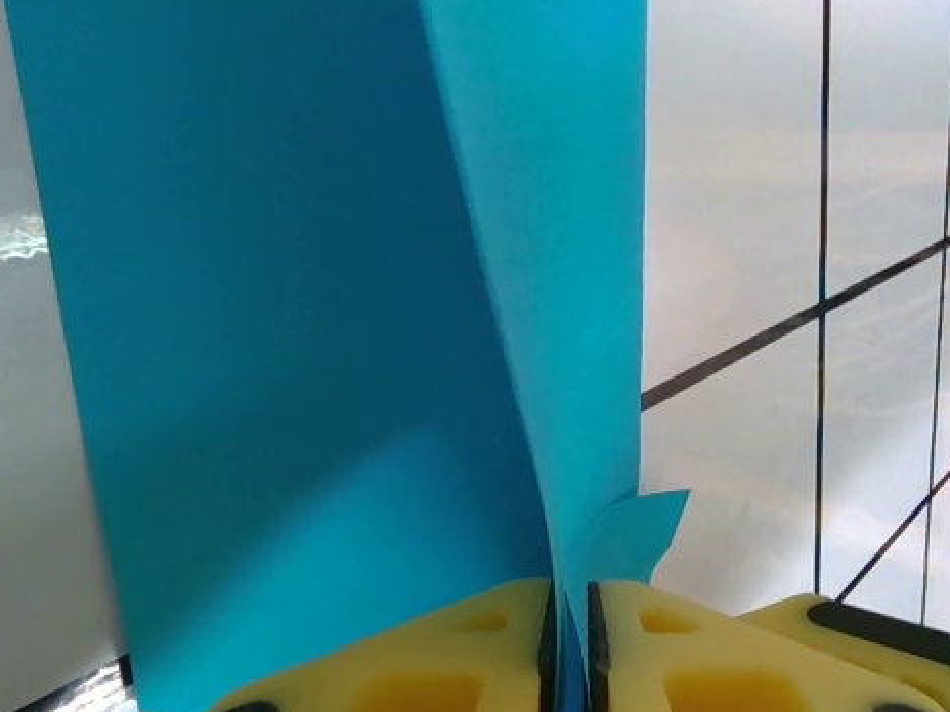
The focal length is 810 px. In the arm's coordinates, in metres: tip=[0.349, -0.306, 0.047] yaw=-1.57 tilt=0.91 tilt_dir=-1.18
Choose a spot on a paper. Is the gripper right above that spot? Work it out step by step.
Paper: pixel (334, 107)
Going straight down, the gripper lands at: (388, 534)
Gap right in the image: about -0.007 m
Gap up in the image: about 0.060 m
Image right, in the arm's axes = (cos(yaw), sin(yaw)) = (cos(-1.57), sin(-1.57)) = (0.001, -1.000)
Image up, in the arm's axes = (-sin(yaw), cos(yaw)) = (1.000, 0.001)
Move = gap right * image right + gap up * image up = -0.007 * (0.001, -1.000) + 0.060 * (1.000, 0.001) = (0.060, 0.007) m
Target = tip + move = (0.349, -0.306) + (0.060, 0.007) = (0.409, -0.299) m
Length of the move = sqrt(0.060^2 + 0.007^2) = 0.060 m
Lined up (within 0.02 m)? 0.060 >= 0.02, so no
